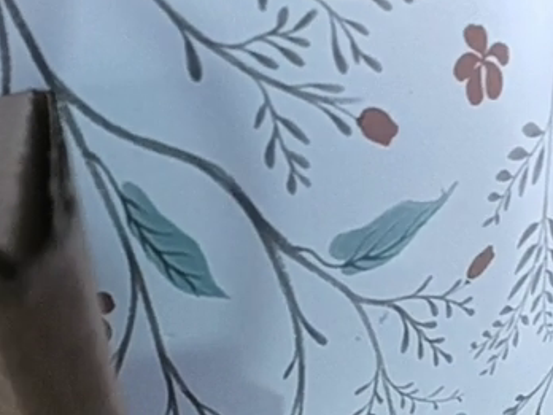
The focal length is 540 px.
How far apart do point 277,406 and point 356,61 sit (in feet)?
0.248

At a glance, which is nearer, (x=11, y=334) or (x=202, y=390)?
(x=11, y=334)

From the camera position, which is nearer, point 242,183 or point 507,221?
point 242,183

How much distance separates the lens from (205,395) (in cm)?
10.8

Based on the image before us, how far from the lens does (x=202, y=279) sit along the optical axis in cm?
9.8

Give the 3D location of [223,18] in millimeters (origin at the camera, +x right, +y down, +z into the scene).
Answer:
(-8, -31, 84)

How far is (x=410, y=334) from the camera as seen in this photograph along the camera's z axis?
0.126 m

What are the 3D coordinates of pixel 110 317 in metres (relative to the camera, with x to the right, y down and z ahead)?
(-0.030, 0.020, 0.093)

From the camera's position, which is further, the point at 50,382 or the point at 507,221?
the point at 507,221

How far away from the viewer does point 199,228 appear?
0.095 m

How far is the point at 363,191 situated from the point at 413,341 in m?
0.044

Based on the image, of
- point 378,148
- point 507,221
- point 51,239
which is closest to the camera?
point 51,239

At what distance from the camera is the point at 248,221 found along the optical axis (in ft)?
0.322

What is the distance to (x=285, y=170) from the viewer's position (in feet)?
0.321

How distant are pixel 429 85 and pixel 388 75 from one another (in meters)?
0.010

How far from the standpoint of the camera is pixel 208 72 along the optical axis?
8.6 cm

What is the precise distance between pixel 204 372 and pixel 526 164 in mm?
89

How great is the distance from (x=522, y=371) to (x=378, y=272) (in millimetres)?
78

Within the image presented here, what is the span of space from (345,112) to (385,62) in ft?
0.041

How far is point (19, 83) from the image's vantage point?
7.4cm

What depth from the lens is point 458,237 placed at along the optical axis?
12.1cm

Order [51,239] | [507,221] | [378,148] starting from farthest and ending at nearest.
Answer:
[507,221] → [378,148] → [51,239]

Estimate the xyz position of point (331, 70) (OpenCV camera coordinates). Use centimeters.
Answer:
(1.0, -2.4, 9.5)
